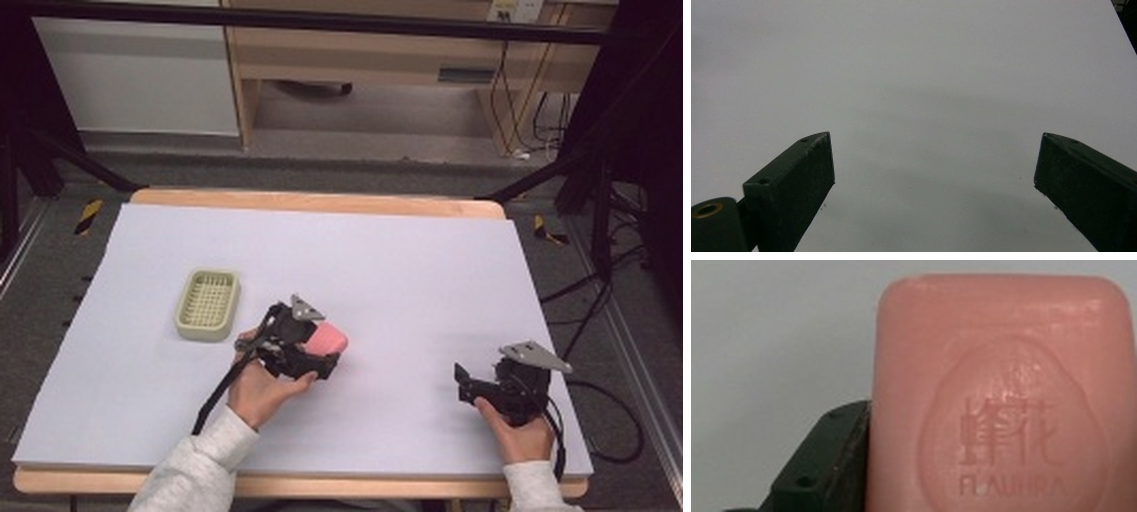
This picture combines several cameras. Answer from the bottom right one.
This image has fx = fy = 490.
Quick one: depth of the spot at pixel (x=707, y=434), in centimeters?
That's 16.1 centimeters.

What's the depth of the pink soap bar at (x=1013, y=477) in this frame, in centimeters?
Somewhere near 7.7 centimeters.

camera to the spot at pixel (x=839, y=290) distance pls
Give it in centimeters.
It's about 18.5 centimeters away.

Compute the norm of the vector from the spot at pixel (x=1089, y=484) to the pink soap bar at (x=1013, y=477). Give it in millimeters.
Roughly 13 millimeters.

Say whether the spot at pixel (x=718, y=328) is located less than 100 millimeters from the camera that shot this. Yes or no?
no

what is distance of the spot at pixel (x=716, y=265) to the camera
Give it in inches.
Around 7.5 inches.

